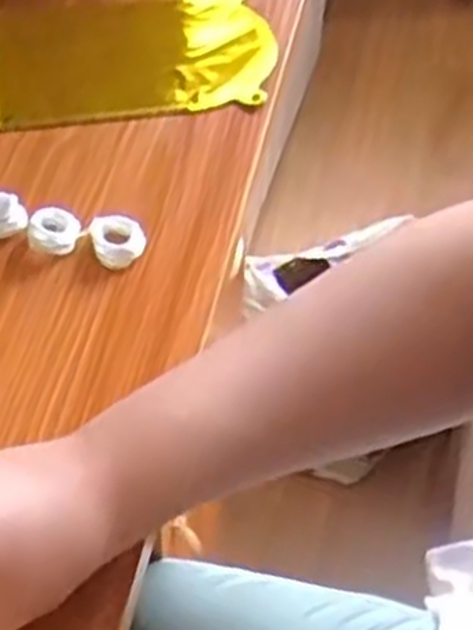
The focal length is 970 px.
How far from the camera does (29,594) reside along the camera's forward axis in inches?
14.06

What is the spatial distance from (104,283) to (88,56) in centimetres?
22.0

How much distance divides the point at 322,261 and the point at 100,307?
803 mm

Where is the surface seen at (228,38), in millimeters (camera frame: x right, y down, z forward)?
(-7, -181, 647)

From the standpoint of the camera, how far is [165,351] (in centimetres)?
49.2

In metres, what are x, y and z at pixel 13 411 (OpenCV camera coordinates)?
(-0.109, 0.047, 0.465)

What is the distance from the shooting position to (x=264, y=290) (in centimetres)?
123.4

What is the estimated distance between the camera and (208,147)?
1.880 ft

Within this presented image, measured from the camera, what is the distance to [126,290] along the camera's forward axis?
511mm

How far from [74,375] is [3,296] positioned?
0.201ft

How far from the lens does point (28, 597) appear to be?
357 millimetres

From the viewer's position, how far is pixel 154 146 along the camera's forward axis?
1.865ft

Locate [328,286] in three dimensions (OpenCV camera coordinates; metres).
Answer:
(0.039, -0.012, 0.434)

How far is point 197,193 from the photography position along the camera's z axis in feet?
1.814

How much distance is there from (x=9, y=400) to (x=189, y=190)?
0.539 ft

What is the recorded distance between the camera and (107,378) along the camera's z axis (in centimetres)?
48.2
